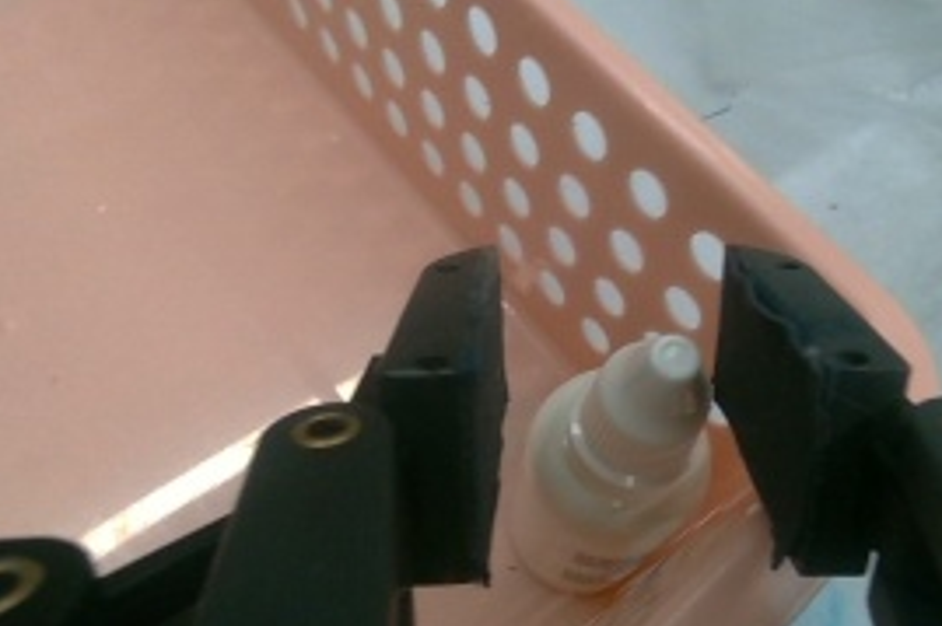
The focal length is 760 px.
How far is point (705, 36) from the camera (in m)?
0.239
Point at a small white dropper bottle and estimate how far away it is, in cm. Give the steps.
Location: (611, 498)
Endpoints: (530, 465), (709, 465)
Span in the image = 709 − 530 = 179 px
True span ≈ 2.7 cm
Depth = focal length × true span ÷ span in the image = 760 × 2.7 ÷ 179 = 11.5 cm
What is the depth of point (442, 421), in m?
0.078
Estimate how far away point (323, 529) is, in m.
0.062
